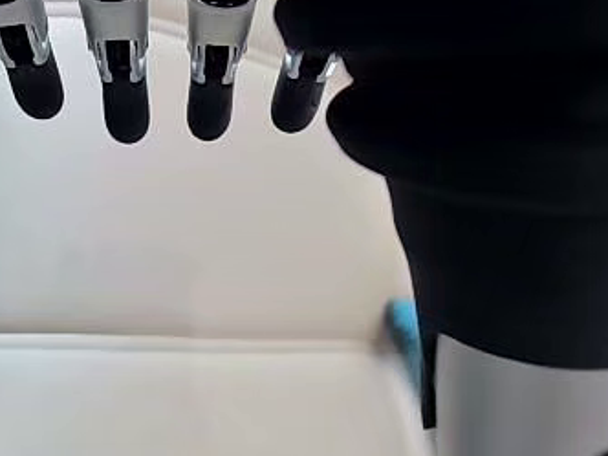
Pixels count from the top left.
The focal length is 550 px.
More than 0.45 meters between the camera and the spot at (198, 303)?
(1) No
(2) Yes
1
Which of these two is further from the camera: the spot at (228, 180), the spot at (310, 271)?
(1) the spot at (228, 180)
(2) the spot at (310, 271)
2
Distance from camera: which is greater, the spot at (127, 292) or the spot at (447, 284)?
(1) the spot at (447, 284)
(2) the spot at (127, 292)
2
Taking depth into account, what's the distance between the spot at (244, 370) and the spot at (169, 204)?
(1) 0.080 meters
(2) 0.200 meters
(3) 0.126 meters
3
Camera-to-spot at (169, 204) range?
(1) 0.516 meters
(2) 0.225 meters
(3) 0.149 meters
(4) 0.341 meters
4
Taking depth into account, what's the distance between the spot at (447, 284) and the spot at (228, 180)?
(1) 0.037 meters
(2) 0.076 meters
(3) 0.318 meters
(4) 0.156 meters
3
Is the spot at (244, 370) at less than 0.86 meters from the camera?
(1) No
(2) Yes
2
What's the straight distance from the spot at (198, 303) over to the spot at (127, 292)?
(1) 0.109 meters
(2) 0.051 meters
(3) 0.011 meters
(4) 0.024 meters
2
